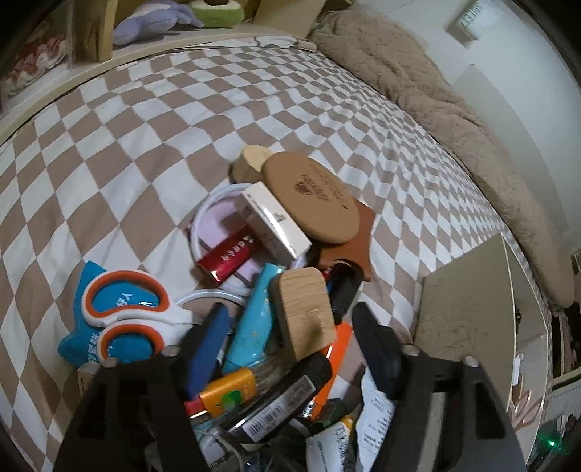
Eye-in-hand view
so where's the red tube relative to the camera? x, y, z please, in centimeters, axes x right, y up, z backward. (-3.7, -0.6, -13.5)
